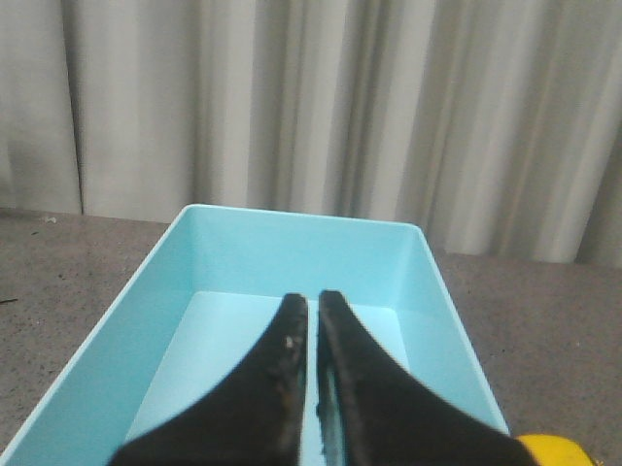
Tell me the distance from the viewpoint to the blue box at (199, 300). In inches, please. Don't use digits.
twenty inches

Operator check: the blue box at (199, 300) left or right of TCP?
left

